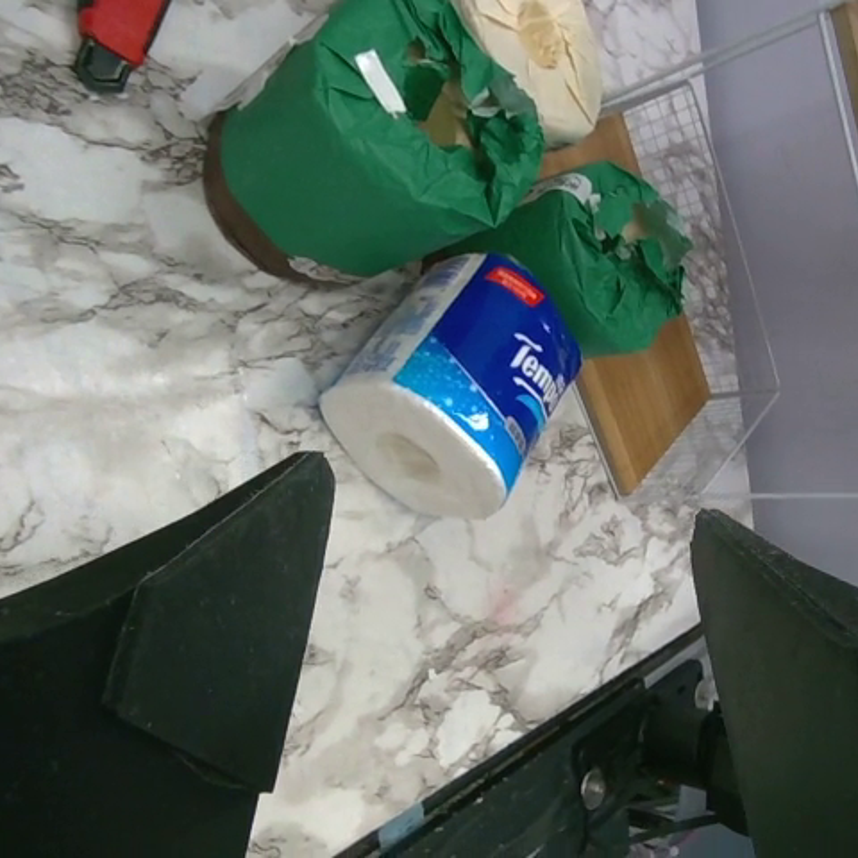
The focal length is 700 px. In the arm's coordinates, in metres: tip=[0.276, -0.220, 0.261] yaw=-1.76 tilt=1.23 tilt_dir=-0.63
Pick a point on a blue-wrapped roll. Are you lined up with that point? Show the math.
Blue-wrapped roll: pixel (458, 385)
Where the gripper would land if it went straight down: (98, 535)
Offset right in the picture ~ 0.119 m
Offset up in the picture ~ 0.073 m
Picture right, in the arm's axes = (cos(yaw), sin(yaw)) = (cos(-1.76), sin(-1.76)) = (-0.188, -0.982)
Picture up, in the arm's axes = (-sin(yaw), cos(yaw)) = (0.982, -0.188)
Move = offset right * picture right + offset up * picture up = 0.119 * (-0.188, -0.982) + 0.073 * (0.982, -0.188) = (0.049, -0.131) m
Goal = tip + move = (0.276, -0.220) + (0.049, -0.131) = (0.325, -0.351) m
Length of the move = sqrt(0.049**2 + (-0.131)**2) = 0.140 m
Lined up (within 0.02 m)? 0.140 >= 0.02, so no
